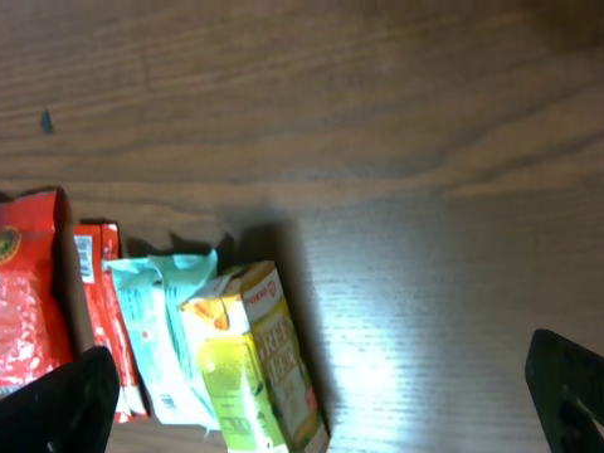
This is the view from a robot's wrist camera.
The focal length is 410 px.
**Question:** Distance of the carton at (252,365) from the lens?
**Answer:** 21.3cm.

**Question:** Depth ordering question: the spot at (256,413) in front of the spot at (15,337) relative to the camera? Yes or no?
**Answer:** Yes.

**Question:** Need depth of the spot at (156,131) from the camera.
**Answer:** 26.0cm.

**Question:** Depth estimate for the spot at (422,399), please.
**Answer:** 24.9cm.

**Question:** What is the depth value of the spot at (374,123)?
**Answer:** 22.1cm.

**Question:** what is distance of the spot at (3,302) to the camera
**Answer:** 28.2cm.

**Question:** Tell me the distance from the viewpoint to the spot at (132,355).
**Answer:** 30.0cm.

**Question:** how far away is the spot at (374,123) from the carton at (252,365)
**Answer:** 14.4cm.

